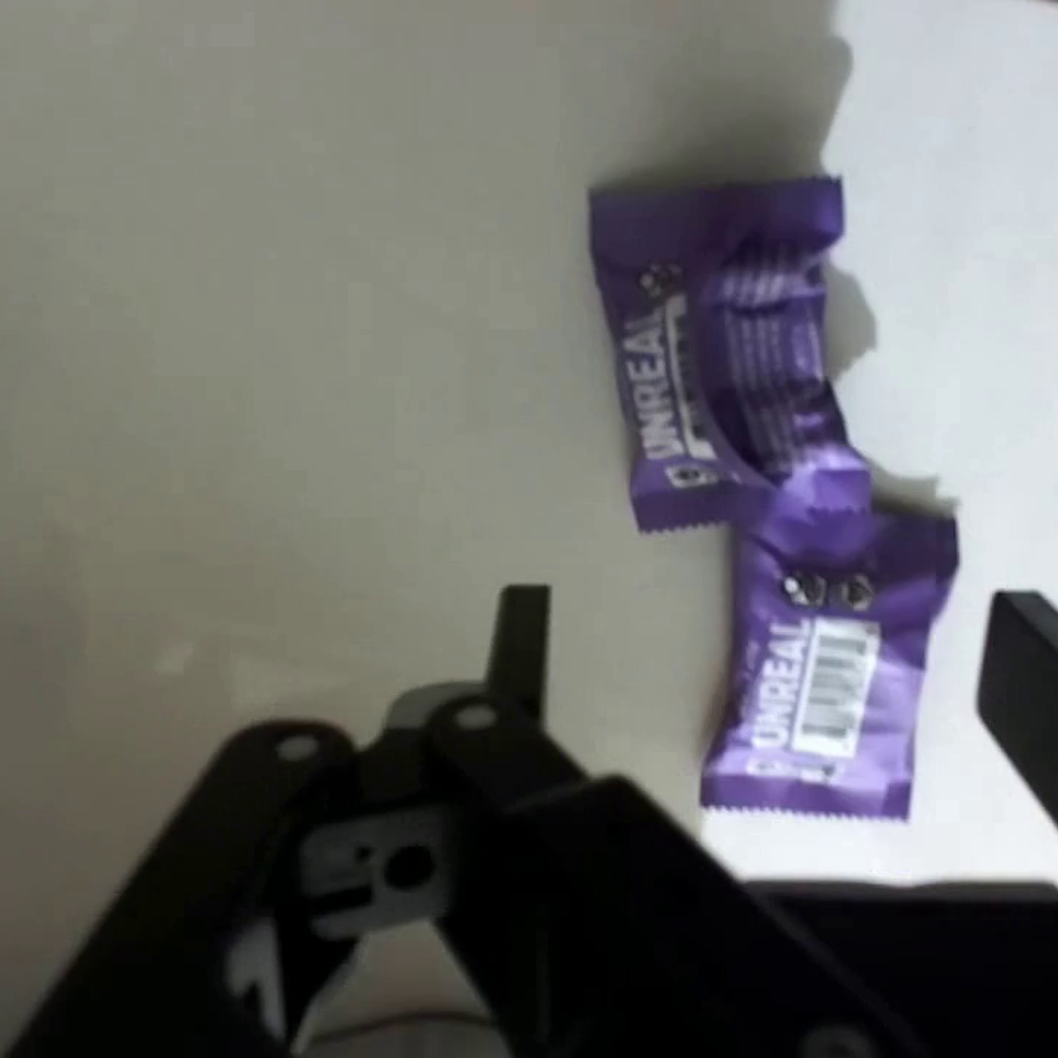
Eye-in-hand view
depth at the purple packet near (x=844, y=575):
22.1 centimetres
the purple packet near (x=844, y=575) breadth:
4.0 centimetres
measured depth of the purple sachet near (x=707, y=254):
20.1 centimetres
